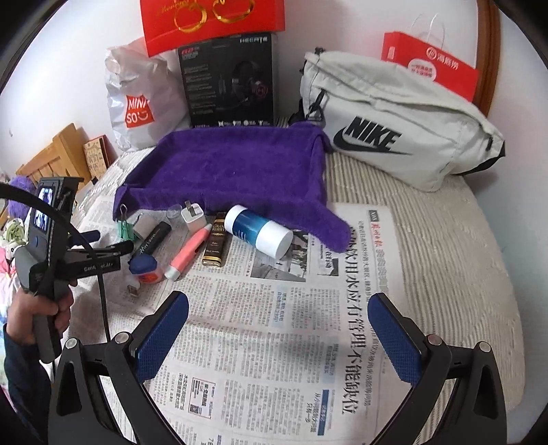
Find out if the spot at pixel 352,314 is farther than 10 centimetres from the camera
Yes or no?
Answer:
Yes.
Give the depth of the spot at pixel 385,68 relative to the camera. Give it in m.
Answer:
0.249 metres.
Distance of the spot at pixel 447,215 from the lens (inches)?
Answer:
10.8 inches.
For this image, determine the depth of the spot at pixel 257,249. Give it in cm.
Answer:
23.0 centimetres.
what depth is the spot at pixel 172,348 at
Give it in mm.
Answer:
169 millimetres.
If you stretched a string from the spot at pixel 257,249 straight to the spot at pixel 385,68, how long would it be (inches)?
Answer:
14.6 inches.
